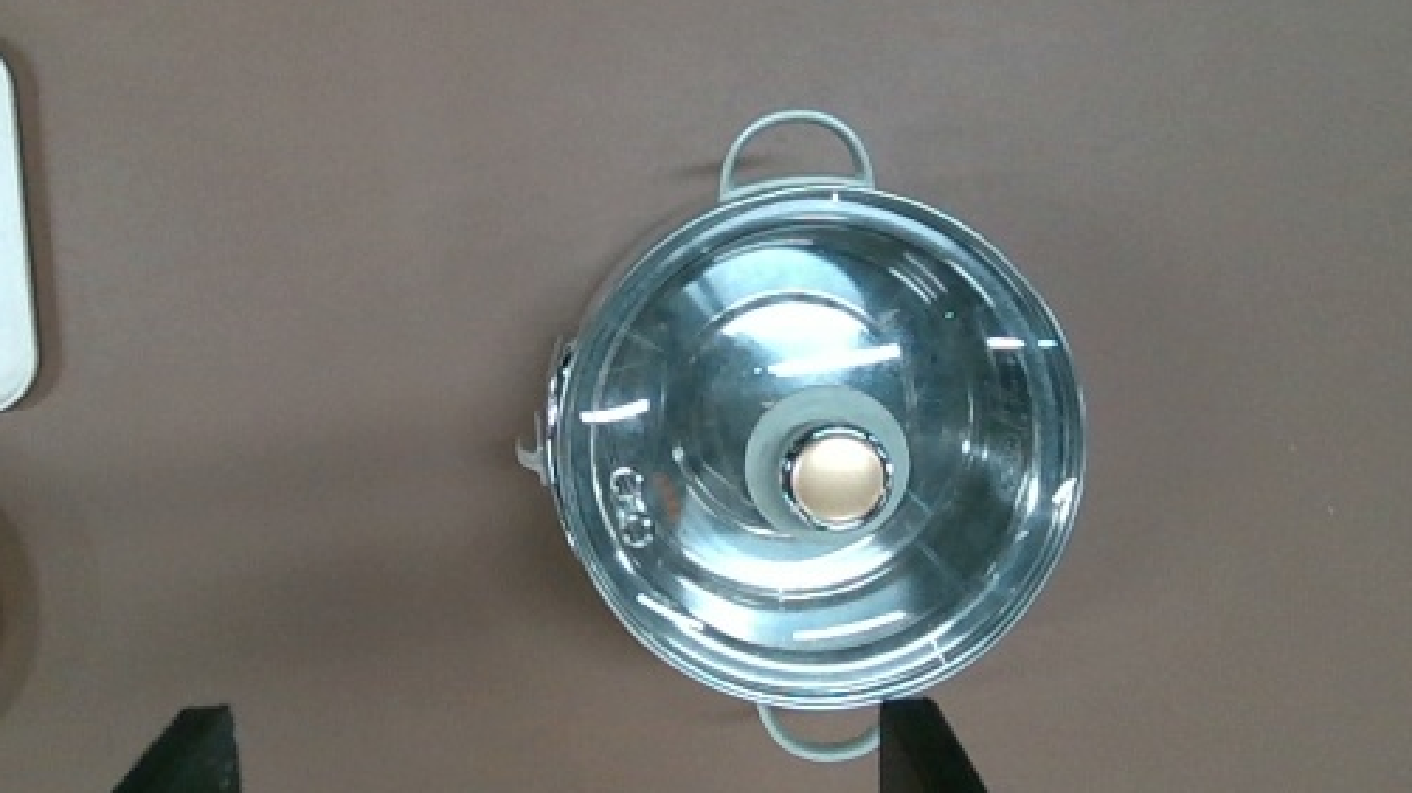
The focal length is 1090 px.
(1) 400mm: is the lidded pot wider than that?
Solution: no
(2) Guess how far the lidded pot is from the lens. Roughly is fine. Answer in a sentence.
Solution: From where the picture was taken, the lidded pot is about 447mm away.
